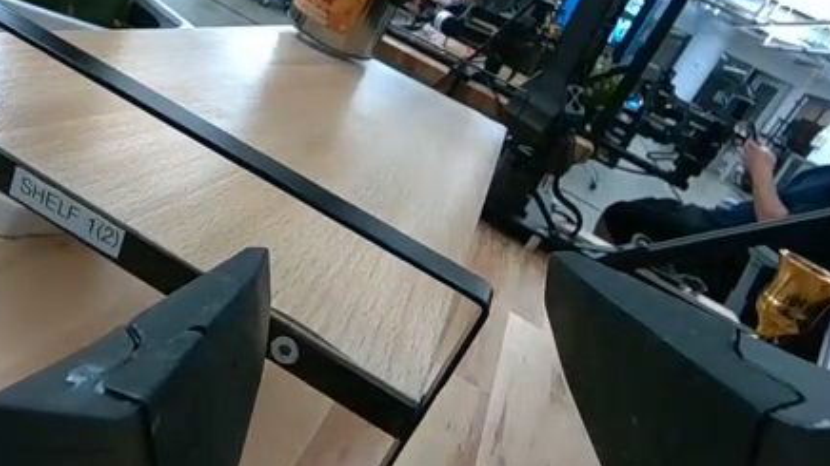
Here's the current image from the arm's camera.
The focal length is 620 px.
> Please tell me the depth of the white label near x=37, y=194 as seen from the camera. [cm]
16.8
> Does the white label near x=37, y=194 appear on the right-hand side relative to the gripper? Answer yes or no.
no
